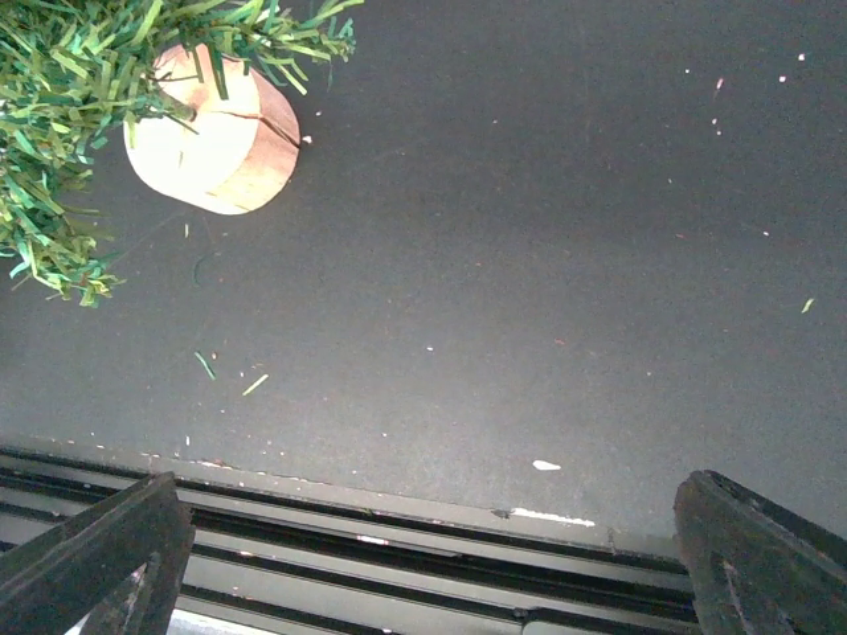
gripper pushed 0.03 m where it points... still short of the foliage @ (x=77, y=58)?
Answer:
Yes
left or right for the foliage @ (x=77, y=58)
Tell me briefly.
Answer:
The foliage @ (x=77, y=58) is positioned to the gripper's left.
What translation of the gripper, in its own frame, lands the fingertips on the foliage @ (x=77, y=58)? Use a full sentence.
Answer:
It's 0.093 m left, 0.074 m up and 0.076 m forward in the gripper's frame.
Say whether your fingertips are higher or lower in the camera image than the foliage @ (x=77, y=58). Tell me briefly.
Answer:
The fingertips are lower in the camera image.
